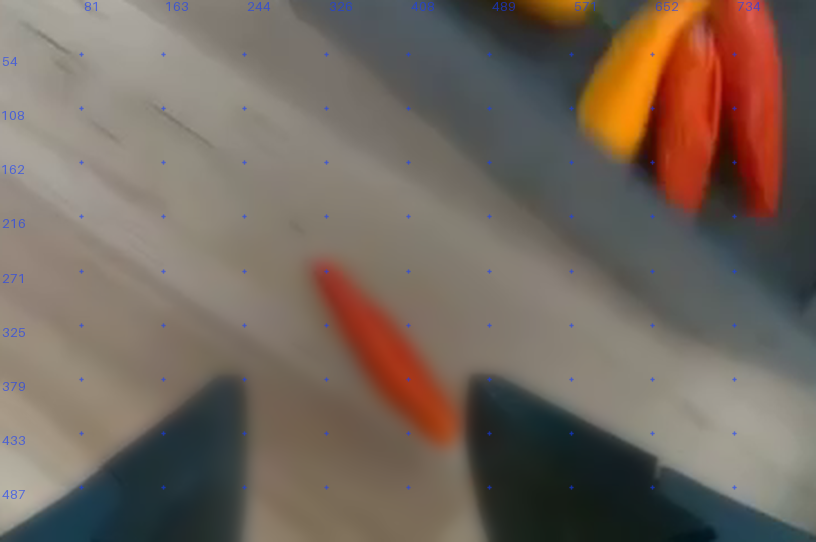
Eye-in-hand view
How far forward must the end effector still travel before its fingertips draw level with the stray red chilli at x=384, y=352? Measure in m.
0.077
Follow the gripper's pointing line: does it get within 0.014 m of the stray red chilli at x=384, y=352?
No
